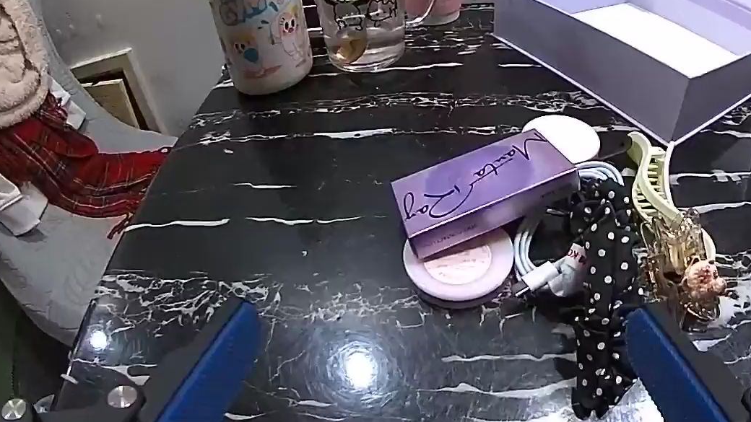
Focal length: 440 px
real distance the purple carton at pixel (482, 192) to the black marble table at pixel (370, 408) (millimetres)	115
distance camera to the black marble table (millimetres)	170
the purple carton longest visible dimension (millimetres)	90
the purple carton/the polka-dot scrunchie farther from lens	purple carton
